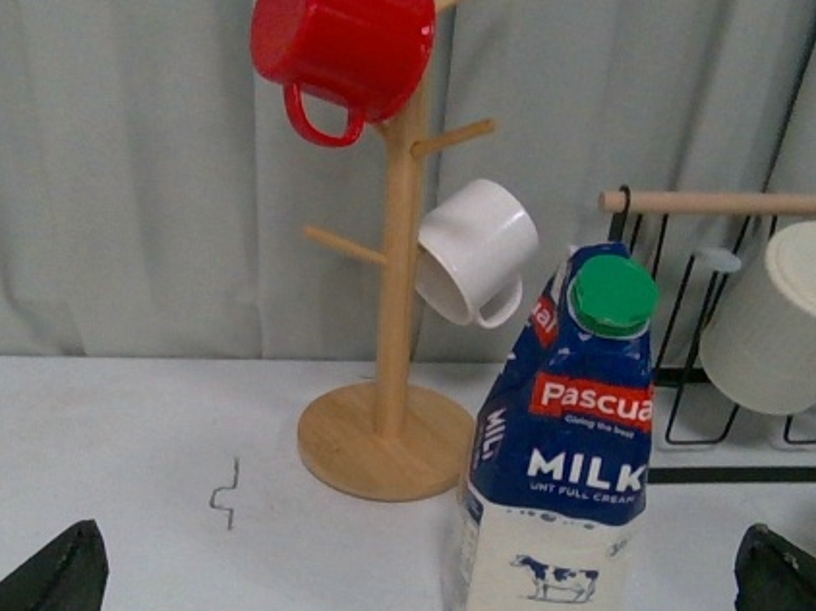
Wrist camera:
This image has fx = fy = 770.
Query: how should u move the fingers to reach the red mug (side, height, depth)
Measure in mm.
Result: left by 5, up by 28, forward by 307
